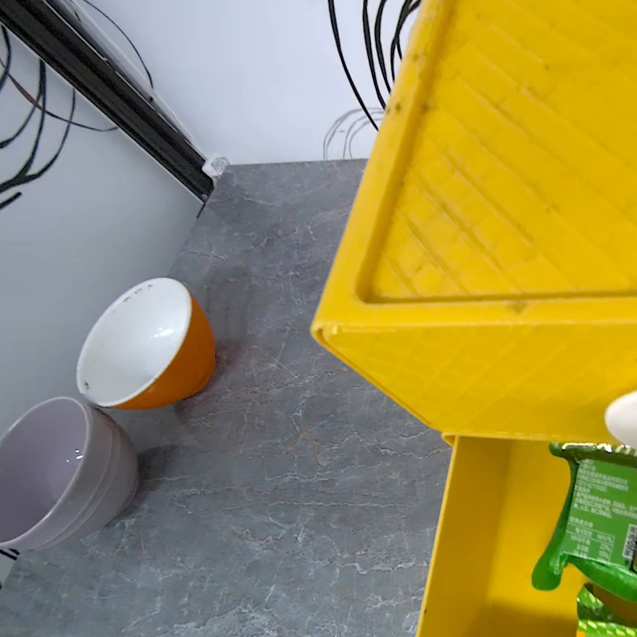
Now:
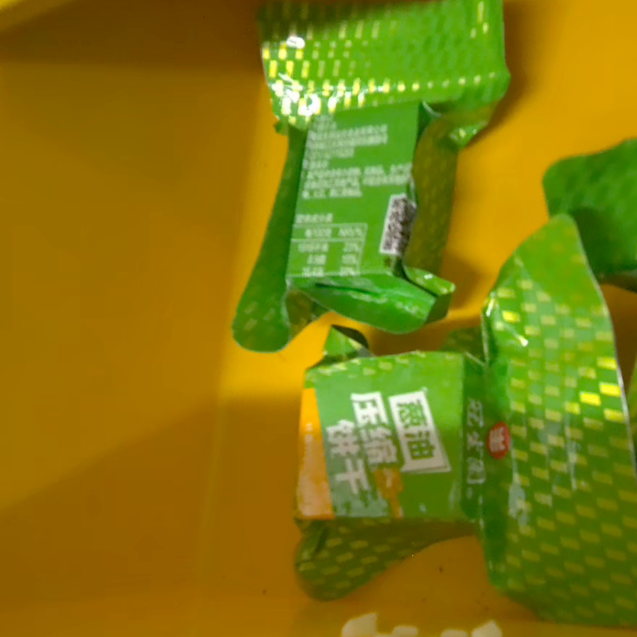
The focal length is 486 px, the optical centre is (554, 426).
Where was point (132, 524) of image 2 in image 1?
out of view
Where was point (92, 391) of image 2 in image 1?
[463, 578]
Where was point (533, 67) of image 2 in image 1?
out of view
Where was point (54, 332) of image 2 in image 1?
[459, 549]
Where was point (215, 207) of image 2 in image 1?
[506, 458]
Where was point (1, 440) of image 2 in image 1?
[444, 611]
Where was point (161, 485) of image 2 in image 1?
[476, 628]
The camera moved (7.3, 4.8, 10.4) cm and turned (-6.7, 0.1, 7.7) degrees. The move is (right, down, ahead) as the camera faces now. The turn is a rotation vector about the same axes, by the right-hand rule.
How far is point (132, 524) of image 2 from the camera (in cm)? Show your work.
Match in image 1: out of view, so can't triangulate
Estimated depth ≈ 11.5 cm
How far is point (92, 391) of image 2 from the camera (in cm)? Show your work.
Match in image 1: (463, 578)
Lens distortion: small, but non-square pixels can throw off triangulation
Estimated depth ≈ 11.1 cm
